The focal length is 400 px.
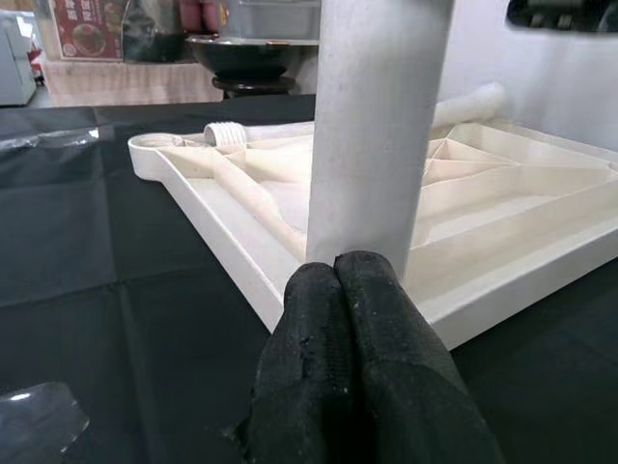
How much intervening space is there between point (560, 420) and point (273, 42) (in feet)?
3.317

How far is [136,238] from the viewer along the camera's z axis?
301 millimetres

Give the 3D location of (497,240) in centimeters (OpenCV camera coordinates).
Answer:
(11.8, 0.5, 25.4)

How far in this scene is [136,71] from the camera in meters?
1.129

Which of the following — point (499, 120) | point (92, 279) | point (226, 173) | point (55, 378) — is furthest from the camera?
point (499, 120)

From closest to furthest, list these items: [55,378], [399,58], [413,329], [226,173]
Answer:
[413,329] < [399,58] < [55,378] < [226,173]

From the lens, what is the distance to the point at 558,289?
26.0cm

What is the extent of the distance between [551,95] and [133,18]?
3.508 feet

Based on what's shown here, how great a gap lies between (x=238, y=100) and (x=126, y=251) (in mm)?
555

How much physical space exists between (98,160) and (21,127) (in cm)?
18.8

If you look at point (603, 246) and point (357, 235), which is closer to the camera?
point (357, 235)

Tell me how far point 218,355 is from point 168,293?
6.5cm

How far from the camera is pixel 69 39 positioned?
104.9cm

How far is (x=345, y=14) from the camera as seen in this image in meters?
0.094

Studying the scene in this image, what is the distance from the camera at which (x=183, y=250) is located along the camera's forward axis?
11.39 inches

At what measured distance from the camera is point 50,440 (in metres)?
0.162

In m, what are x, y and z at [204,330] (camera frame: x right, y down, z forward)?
(-0.061, 0.055, 0.221)

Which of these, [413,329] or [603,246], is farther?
[603,246]

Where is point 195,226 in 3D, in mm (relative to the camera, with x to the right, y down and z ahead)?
(-93, -4, 313)

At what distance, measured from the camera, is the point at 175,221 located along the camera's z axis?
325 millimetres

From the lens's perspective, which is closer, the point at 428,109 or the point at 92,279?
the point at 428,109

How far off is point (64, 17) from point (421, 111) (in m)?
1.262

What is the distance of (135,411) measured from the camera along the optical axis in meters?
0.174
